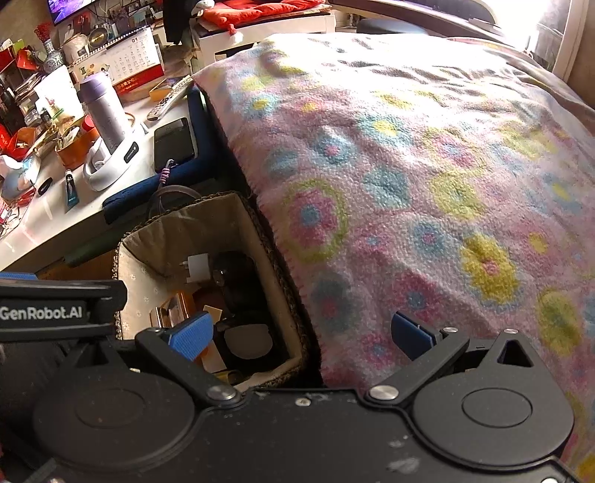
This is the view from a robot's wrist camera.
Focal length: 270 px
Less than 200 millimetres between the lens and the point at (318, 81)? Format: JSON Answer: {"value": false}
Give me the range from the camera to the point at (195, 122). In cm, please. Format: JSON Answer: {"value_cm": 47.0}
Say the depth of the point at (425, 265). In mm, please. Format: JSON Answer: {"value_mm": 188}
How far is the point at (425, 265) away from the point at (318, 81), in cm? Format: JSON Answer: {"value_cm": 29.8}
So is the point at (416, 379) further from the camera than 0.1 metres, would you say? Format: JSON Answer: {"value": false}
